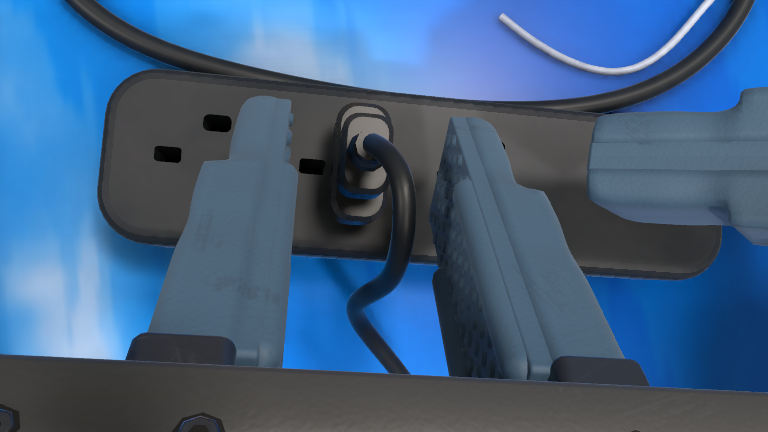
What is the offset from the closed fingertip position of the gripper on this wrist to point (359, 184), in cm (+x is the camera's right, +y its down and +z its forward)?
(-0.1, 0.6, -0.3)

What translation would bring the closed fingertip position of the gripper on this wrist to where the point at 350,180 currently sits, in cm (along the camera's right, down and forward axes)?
(-0.3, 0.5, -0.3)

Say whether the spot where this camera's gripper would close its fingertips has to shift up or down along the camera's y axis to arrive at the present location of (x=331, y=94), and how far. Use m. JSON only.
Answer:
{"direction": "up", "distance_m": 0.020}

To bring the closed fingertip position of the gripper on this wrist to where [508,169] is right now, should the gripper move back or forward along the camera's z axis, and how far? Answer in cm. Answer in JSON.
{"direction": "back", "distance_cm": 2.2}

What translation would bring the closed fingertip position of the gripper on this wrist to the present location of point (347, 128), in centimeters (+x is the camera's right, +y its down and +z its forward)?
(-0.4, -0.7, -0.2)

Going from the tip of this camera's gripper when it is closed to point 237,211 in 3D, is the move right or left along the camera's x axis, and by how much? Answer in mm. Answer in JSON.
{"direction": "left", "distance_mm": 19}

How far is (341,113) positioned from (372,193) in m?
0.025

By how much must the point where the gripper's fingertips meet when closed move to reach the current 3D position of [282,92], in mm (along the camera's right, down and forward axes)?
(-23, -21, 25)

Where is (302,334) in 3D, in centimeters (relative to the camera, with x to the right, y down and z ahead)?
(-2.6, 3.8, 20.7)

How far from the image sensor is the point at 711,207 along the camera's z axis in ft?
0.428

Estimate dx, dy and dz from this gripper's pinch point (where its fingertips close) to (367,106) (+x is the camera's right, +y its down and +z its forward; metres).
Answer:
(0.000, -0.015, 0.012)

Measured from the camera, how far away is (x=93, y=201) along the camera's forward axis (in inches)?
7.94

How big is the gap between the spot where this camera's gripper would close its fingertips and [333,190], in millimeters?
14

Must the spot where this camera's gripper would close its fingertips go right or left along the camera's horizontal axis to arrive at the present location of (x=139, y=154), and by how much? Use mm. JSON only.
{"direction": "left", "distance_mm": 60}

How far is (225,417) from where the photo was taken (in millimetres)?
61

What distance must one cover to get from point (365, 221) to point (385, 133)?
0.024m

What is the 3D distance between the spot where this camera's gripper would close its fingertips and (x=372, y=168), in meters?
0.005

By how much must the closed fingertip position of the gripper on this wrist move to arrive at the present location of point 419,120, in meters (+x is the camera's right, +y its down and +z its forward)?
(0.014, -0.014, 0.030)

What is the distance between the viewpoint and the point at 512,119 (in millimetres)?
186

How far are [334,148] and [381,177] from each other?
19mm
